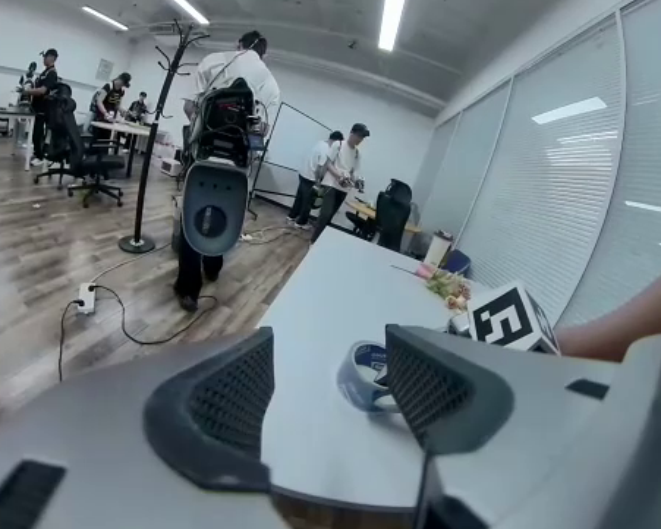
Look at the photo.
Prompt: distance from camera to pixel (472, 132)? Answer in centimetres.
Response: About 174.7cm.

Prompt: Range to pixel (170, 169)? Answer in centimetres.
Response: About 320.5cm.

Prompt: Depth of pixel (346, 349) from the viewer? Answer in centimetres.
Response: About 36.8cm.

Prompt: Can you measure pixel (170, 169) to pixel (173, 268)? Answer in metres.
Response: About 2.976m.

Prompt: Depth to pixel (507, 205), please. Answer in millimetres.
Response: About 1143mm.

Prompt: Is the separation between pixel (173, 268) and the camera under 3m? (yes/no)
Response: Yes.

